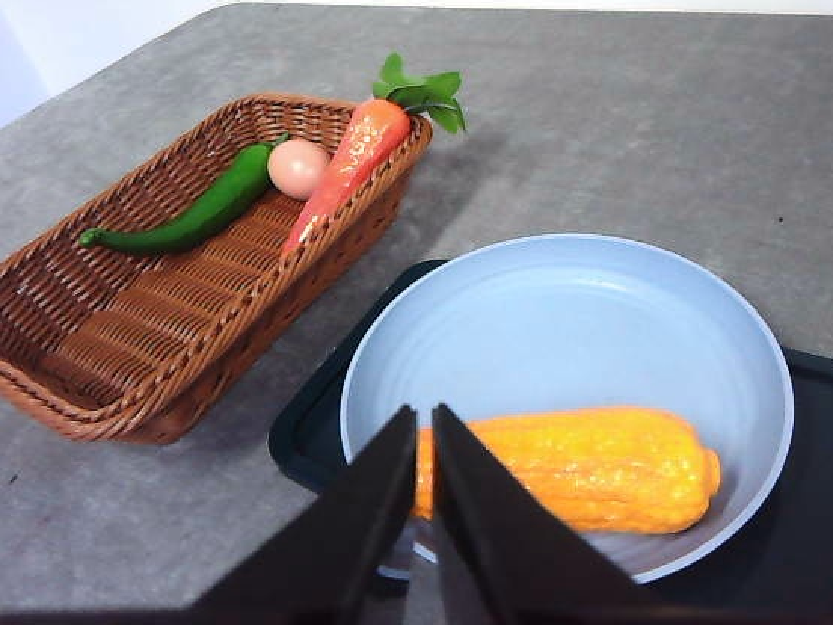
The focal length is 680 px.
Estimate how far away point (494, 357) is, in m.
0.357
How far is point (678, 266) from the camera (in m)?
0.345
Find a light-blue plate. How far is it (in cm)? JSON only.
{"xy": [560, 310], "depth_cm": 36.8}
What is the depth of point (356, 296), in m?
0.429
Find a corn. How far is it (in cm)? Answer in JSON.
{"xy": [586, 468], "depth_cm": 25.4}
